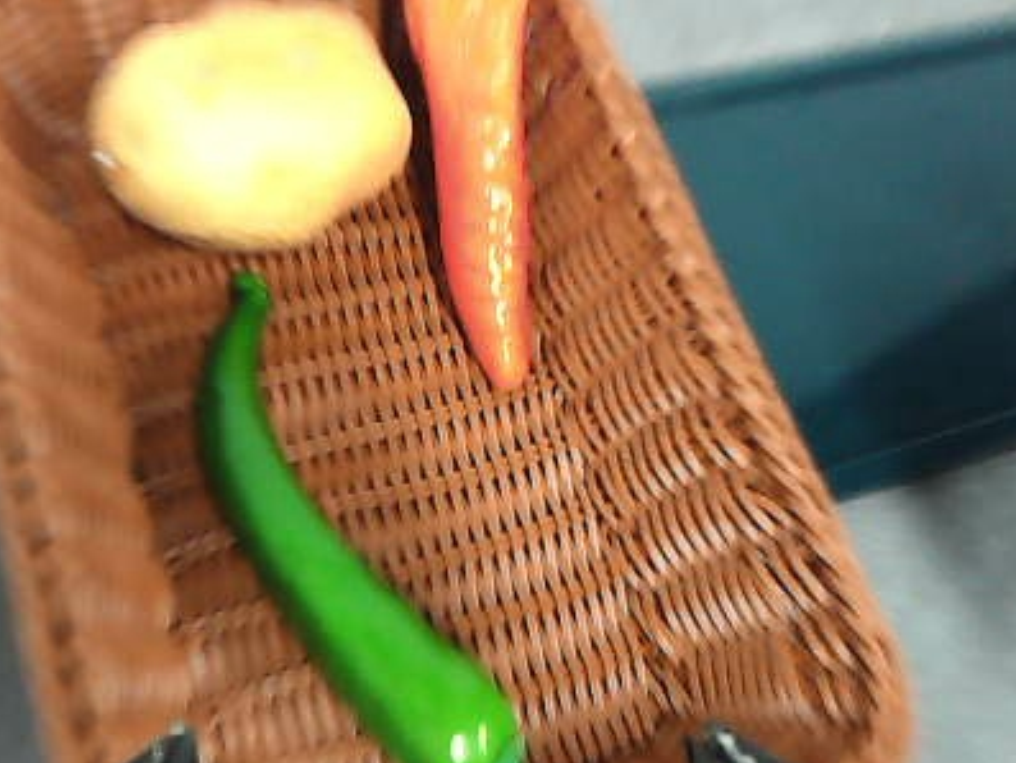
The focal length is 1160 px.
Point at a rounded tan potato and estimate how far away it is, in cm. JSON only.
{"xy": [249, 124], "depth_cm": 30.2}
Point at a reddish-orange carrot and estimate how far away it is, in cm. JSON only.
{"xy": [477, 108], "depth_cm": 33.1}
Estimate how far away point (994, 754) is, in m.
0.350
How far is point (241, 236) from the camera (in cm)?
31.5
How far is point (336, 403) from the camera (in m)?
0.339
